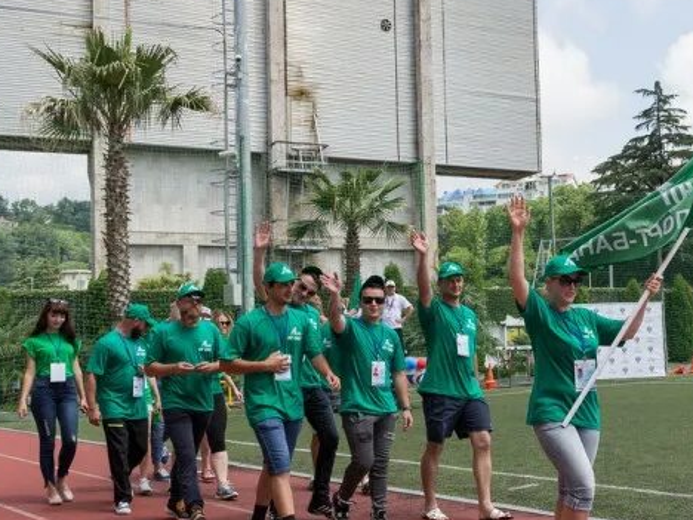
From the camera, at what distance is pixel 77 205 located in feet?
142

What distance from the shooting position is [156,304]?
108 ft

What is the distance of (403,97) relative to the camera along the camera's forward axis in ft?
159

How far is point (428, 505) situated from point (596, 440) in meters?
2.58

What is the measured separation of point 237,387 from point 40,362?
10575 millimetres

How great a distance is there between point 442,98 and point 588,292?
15310 millimetres

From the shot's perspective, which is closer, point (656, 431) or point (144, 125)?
point (656, 431)

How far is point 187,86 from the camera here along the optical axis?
43.7 m

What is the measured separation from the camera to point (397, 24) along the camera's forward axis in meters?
48.6

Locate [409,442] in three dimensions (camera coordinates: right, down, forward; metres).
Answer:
(0.88, 2.53, 14.68)

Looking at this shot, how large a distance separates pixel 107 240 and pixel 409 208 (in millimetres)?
24193

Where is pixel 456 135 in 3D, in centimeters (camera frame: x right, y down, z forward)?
(519, -584, 4948)

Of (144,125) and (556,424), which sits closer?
(556,424)

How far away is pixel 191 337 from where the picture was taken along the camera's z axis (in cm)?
894

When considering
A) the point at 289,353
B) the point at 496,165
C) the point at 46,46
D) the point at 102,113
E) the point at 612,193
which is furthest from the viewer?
the point at 612,193

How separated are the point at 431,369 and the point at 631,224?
1.89 m

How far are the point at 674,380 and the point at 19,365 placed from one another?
16807 millimetres

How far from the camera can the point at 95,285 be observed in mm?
32311

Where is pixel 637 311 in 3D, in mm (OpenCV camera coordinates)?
(1751, 312, 6273)

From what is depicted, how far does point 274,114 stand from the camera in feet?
147

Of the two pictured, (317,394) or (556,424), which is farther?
(317,394)

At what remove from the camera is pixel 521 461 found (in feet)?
39.0

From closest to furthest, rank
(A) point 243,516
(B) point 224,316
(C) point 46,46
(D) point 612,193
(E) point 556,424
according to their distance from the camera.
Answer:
(E) point 556,424
(A) point 243,516
(B) point 224,316
(C) point 46,46
(D) point 612,193
